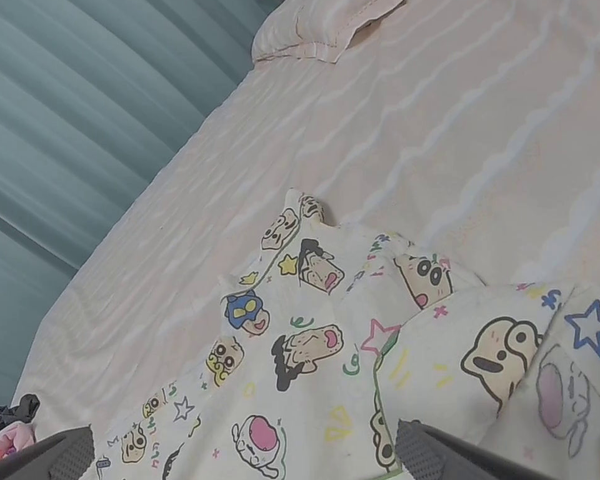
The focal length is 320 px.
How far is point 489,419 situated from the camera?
0.132m

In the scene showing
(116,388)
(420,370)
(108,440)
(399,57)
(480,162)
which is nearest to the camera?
(420,370)

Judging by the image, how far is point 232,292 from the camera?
31.3cm

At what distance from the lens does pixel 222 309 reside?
306 millimetres

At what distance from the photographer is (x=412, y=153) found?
29.7 centimetres

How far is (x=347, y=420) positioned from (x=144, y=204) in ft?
3.300

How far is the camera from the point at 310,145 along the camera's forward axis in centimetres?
42.4

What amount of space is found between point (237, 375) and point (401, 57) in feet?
1.468

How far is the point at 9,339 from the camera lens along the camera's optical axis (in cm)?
138.8

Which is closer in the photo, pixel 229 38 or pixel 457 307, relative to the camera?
pixel 457 307

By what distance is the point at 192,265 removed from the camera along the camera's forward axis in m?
0.439

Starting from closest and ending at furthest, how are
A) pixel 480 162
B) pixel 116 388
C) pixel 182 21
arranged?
pixel 480 162
pixel 116 388
pixel 182 21

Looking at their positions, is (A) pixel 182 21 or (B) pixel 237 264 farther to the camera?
(A) pixel 182 21

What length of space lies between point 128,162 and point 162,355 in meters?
1.285

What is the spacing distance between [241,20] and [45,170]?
3.717 ft

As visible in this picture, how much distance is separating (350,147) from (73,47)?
4.584 feet

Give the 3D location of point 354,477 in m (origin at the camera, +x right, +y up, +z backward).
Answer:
(0.037, -0.133, -0.157)

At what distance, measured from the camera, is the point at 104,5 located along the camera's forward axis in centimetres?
103.1

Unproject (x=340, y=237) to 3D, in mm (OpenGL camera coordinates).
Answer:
(33, 3, -268)

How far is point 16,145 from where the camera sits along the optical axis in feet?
3.562

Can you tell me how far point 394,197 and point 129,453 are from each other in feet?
1.218

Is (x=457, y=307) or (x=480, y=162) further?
(x=480, y=162)

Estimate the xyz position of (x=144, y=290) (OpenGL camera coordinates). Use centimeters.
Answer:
(-26.8, -8.5, -51.1)
